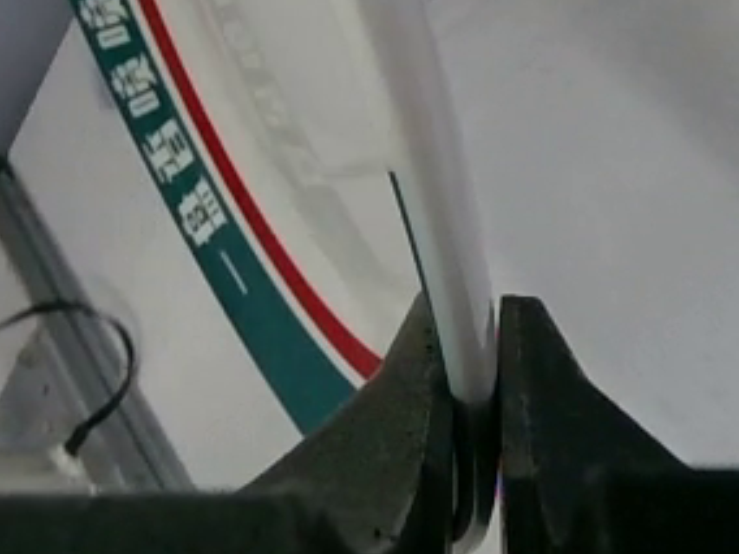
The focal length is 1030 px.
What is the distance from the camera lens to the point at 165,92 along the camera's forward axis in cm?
25.9

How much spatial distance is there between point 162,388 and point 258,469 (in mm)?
95

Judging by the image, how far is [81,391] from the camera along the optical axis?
0.65m

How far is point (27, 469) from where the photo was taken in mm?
619

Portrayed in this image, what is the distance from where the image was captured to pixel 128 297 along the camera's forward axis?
64.1cm

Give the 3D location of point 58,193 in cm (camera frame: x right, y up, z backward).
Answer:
(-20.6, 5.7, -70.9)

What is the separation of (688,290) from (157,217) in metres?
0.35

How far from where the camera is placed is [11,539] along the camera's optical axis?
0.119ft

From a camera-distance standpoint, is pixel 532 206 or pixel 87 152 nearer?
pixel 532 206

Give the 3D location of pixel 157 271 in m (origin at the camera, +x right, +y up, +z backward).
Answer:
(-0.123, 0.005, -0.624)

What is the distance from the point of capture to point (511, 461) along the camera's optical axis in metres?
0.09

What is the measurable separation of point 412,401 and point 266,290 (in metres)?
0.15

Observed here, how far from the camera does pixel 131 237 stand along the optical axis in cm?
64.4

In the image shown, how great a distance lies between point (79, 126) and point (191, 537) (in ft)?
2.28

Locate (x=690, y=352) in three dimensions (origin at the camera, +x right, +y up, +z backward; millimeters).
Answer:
(121, -28, -379)

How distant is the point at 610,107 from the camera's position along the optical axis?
408 millimetres

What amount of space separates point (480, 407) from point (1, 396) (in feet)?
2.16

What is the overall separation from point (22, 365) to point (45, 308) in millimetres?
42

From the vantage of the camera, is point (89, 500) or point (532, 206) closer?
point (89, 500)

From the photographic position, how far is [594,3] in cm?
41.5

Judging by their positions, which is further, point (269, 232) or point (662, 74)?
point (662, 74)

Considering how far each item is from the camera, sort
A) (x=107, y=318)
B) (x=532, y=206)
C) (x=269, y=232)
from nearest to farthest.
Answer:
(x=269, y=232)
(x=532, y=206)
(x=107, y=318)

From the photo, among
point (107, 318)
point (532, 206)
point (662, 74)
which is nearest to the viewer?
point (662, 74)
